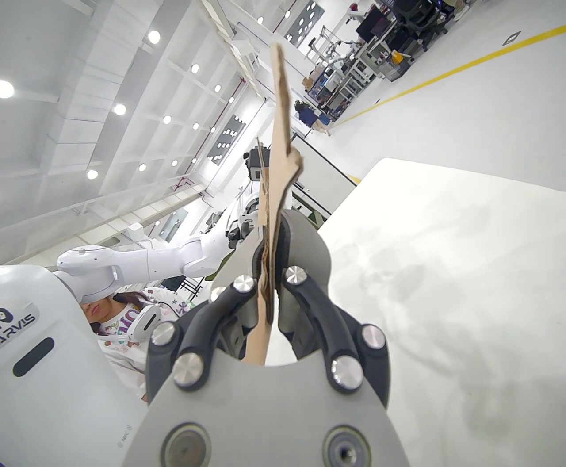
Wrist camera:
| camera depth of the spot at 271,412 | 2 inches |
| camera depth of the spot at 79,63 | 129 inches |
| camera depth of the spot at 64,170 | 151 inches |
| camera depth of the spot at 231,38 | 183 inches |
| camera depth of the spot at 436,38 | 105 inches |
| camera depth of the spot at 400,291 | 12 inches |
